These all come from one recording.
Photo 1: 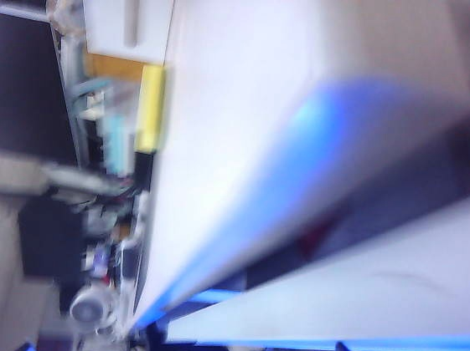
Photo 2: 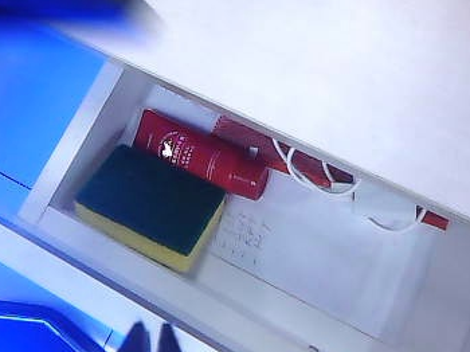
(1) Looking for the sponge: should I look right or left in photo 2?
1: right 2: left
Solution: 2
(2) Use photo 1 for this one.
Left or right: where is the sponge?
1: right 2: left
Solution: 2
